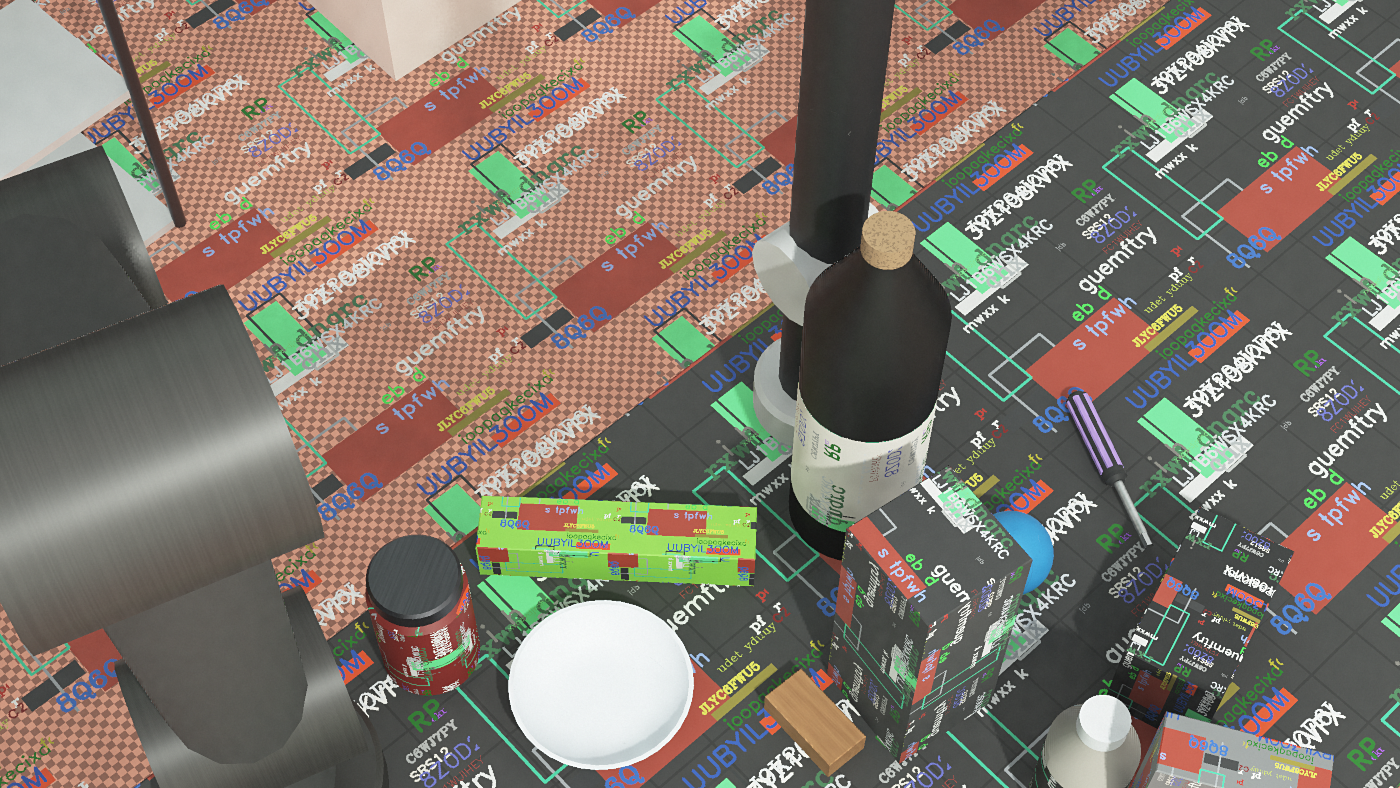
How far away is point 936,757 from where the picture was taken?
132.3 centimetres

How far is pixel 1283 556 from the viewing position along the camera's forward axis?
1.32 metres

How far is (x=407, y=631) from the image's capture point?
4.151ft

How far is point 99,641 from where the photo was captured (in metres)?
2.38

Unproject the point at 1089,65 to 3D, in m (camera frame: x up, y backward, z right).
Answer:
(0.263, -1.646, 0.311)

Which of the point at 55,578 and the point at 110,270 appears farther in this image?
the point at 110,270

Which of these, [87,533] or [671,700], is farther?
[671,700]

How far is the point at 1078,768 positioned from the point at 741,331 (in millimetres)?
439

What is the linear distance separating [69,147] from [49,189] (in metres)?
1.83

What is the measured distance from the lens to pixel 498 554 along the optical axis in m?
1.37

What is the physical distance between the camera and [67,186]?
1029mm

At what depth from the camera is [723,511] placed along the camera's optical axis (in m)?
1.38

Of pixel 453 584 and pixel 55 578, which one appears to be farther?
pixel 453 584

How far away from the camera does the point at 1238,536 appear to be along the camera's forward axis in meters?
1.32

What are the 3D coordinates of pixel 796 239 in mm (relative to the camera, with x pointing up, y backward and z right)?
(97, -1286, 60)

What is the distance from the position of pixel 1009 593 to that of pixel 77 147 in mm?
1919

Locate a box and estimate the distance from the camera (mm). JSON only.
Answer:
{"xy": [1199, 621], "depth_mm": 1292}

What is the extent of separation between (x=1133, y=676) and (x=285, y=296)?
1601 millimetres
